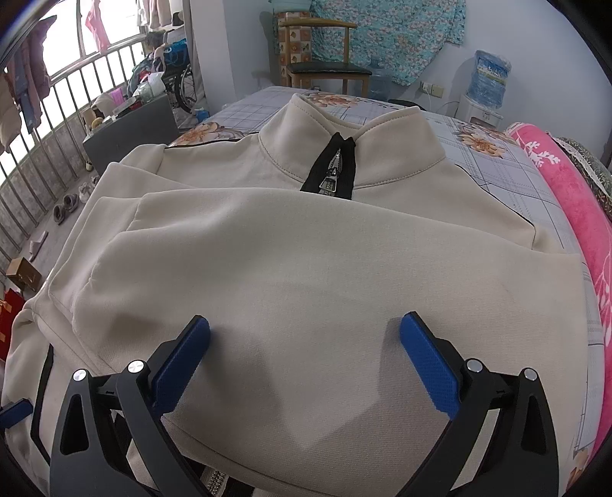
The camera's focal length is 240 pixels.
How far away does the spot at pixel <351, 153> sit from the point where this was shot? Round it. Don't use digits. Eight inches.
How far away does the spot at pixel <297, 82> sit from the point where this was shot? Round it. Don't use digits. Thirty-seven inches.
What is the distance between the spot at pixel <313, 191> and the spot at pixel <347, 312>, measured point to point? Round it. Don't use digits. Four inches.
Let me know the depth of the spot at pixel <383, 77>. Round it. Don't use digits. Forty-nine inches.
